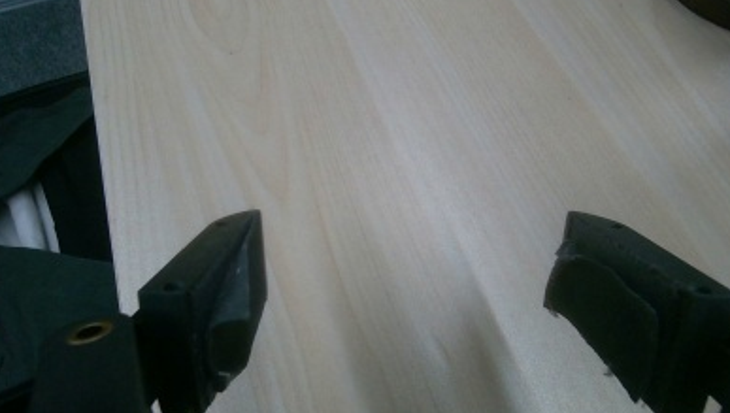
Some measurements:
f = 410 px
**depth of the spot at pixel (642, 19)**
~18.5 cm.

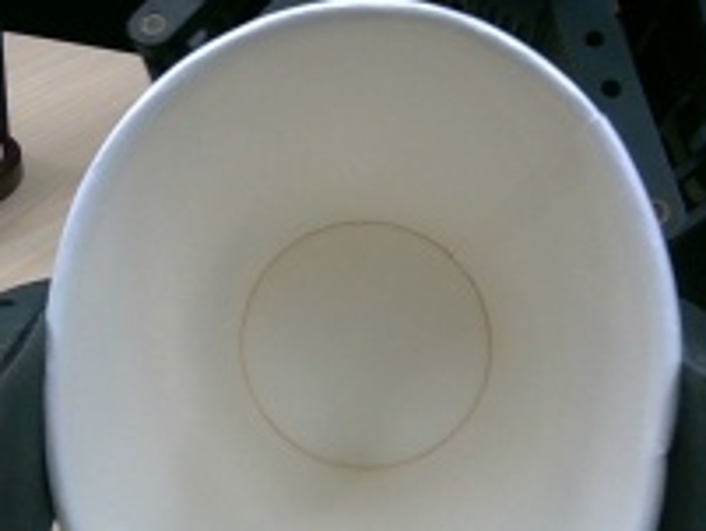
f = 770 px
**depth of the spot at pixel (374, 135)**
~9.6 cm.

